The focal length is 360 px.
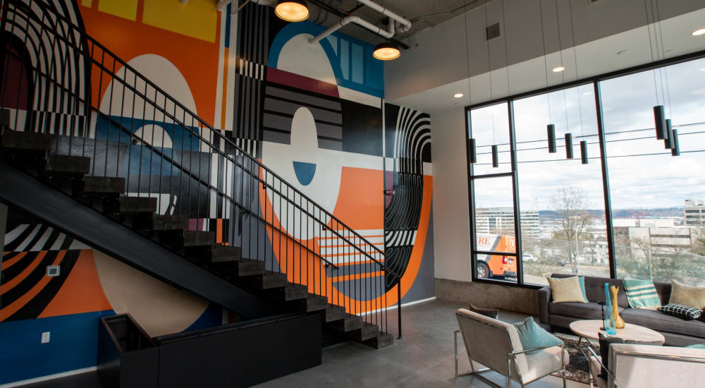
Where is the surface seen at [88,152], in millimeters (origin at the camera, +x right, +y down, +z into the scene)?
(-3293, -523, 4453)

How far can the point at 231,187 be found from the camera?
556 cm

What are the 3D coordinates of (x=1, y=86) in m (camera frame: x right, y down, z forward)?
(-4.08, -1.25, 4.16)

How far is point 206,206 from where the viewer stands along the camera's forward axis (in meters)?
5.28

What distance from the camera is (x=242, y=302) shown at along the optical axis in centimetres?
473

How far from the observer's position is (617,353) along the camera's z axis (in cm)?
280

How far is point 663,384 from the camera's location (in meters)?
2.70

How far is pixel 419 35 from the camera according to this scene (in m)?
7.78

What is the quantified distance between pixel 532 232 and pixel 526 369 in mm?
4535

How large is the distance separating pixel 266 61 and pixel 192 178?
2.49m

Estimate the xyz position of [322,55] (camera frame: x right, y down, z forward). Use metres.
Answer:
(-0.59, -2.75, 7.08)

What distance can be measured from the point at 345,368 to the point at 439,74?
5691 mm

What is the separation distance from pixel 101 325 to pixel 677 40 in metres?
8.87

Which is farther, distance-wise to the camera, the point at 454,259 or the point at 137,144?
the point at 454,259

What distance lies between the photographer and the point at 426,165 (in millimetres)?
8938

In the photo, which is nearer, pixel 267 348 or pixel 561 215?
pixel 267 348

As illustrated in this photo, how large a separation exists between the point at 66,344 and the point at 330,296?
3838 mm

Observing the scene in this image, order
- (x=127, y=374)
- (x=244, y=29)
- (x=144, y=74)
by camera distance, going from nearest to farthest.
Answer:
(x=127, y=374), (x=144, y=74), (x=244, y=29)

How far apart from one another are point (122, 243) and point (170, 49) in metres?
3.02

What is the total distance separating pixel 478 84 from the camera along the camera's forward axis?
711 centimetres

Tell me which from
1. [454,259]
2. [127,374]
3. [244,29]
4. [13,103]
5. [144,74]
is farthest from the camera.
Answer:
[454,259]

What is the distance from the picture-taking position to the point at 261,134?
238 inches

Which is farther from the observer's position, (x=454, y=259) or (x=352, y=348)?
(x=454, y=259)
